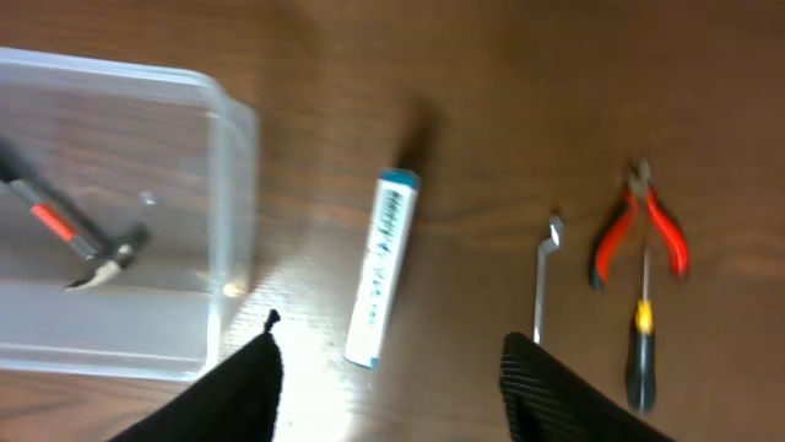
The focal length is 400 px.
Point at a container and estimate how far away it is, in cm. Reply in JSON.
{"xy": [131, 134], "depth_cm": 31.3}
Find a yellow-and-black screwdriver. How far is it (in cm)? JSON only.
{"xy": [642, 381], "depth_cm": 33.6}
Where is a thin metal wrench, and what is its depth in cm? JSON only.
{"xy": [548, 246], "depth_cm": 33.2}
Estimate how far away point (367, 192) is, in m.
0.324
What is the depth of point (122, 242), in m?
0.329
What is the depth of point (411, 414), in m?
0.361
